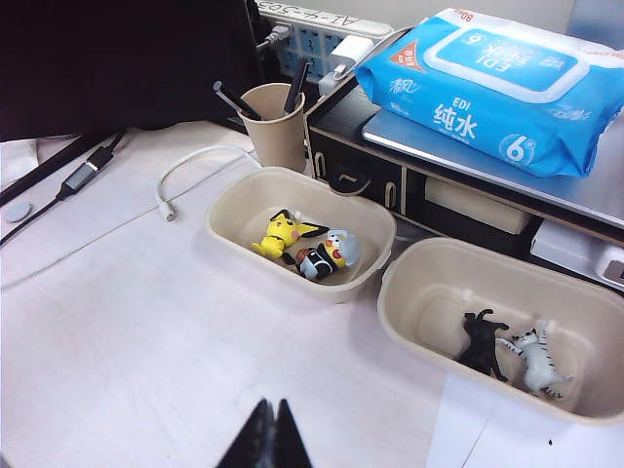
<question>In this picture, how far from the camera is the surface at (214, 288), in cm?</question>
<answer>I'd estimate 44.4 centimetres.</answer>
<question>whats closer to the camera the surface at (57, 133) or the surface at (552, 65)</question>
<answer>Closer: the surface at (552, 65)</answer>
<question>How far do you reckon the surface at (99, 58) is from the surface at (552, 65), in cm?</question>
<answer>I'd say 45.7 centimetres.</answer>
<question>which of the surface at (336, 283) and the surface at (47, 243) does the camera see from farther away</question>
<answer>The surface at (47, 243) lies farther out.</answer>
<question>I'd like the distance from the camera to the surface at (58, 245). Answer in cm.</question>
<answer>51.0 centimetres, roughly.</answer>
